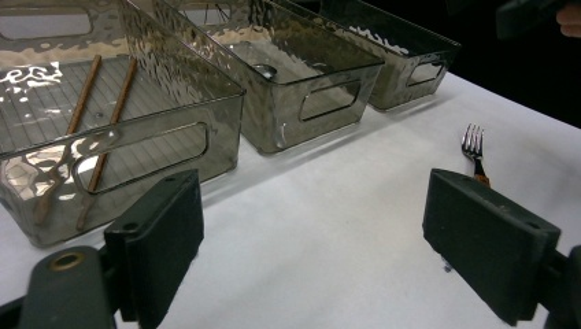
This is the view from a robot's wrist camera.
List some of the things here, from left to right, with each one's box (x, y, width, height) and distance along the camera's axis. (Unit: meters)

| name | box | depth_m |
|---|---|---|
| clear gray plastic bin | [0, 0, 244, 247] | 0.300 |
| brown wooden chopstick | [33, 55, 68, 170] | 0.164 |
| brown wooden chopstick | [77, 58, 60, 172] | 0.180 |
| clear gray plastic bin | [153, 0, 231, 154] | 0.250 |
| clear gray plastic bin | [273, 0, 187, 111] | 0.364 |
| fork with brown handle | [462, 123, 29, 63] | 0.383 |

